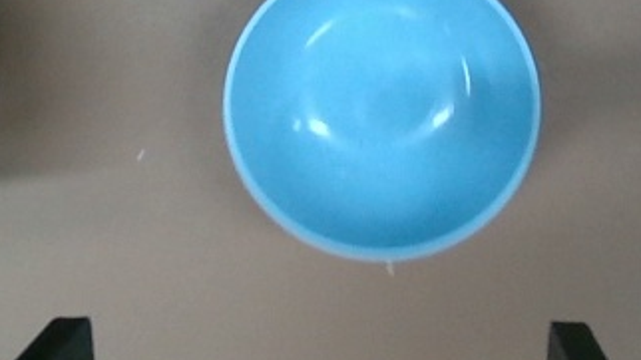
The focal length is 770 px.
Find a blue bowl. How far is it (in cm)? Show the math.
Location: (383, 82)
Opposite edges: (223, 106), (538, 106)
Span in pixels = 538 - 223 = 315 px
Actual span ~ 13.6 cm
Depth = focal length * actual span / span in pixels = 770 * 13.6 / 315 = 33.2 cm
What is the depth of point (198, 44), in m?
0.379
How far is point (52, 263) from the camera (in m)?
0.401
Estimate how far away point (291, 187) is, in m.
0.347
